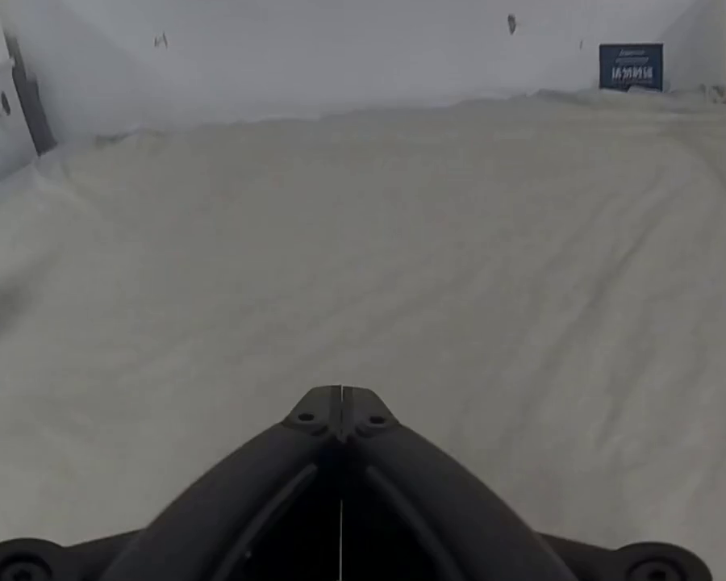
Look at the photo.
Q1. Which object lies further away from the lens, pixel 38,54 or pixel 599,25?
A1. pixel 38,54

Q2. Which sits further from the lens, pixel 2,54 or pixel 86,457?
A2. pixel 2,54

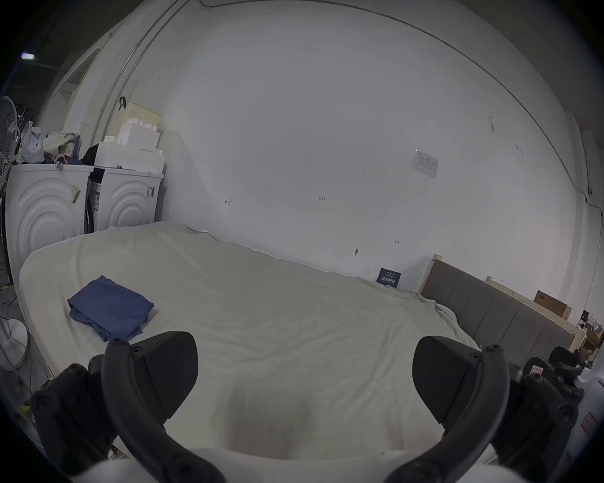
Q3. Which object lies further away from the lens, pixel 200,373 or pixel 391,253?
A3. pixel 391,253

